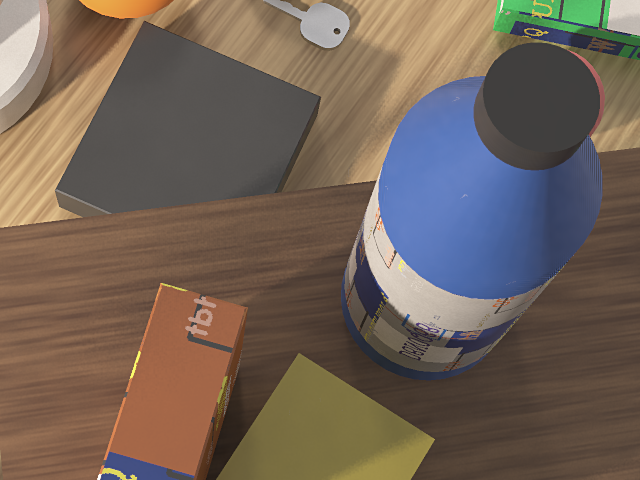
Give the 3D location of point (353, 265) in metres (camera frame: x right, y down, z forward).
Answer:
(0.012, 0.009, 0.498)

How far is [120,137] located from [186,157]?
0.036m

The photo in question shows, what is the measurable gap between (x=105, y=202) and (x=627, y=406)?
0.999ft

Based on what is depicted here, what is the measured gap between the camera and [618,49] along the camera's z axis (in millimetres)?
800

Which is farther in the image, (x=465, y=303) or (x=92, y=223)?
(x=92, y=223)

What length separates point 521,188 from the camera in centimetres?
38.0

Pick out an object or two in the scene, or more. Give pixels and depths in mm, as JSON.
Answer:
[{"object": "box", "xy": [185, 131], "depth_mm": 743}]

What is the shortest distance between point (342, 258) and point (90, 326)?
98mm

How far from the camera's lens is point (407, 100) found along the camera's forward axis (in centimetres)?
78.8

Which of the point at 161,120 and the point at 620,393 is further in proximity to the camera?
the point at 161,120

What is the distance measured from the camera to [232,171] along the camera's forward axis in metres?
0.738

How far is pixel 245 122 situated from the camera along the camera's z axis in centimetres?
74.7

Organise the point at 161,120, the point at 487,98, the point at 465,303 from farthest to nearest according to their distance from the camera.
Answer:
1. the point at 161,120
2. the point at 465,303
3. the point at 487,98

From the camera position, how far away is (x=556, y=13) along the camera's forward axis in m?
0.783

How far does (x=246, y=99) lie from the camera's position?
2.463 feet

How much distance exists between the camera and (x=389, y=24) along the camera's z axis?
801 mm

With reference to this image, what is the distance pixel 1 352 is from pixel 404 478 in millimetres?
158

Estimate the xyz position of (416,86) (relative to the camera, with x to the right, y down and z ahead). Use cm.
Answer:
(5.3, -8.5, 79.1)
